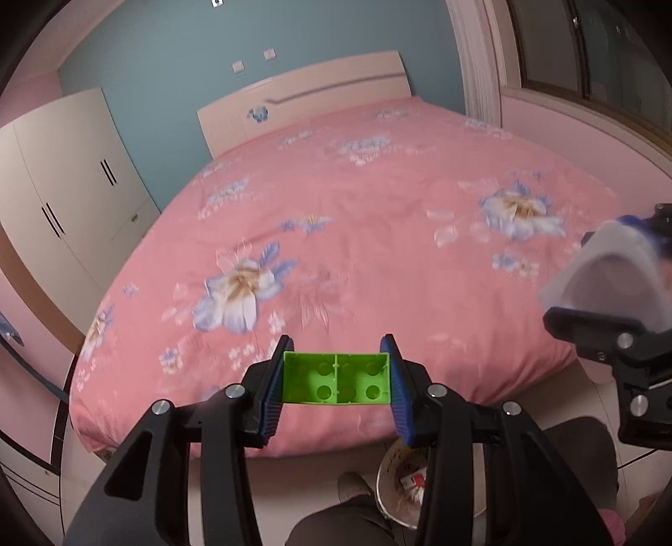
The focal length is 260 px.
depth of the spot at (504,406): 64 mm.
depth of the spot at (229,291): 480 mm.
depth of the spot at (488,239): 392 mm.
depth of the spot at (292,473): 629 mm.
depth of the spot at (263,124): 1792 mm.
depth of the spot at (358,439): 261 mm.
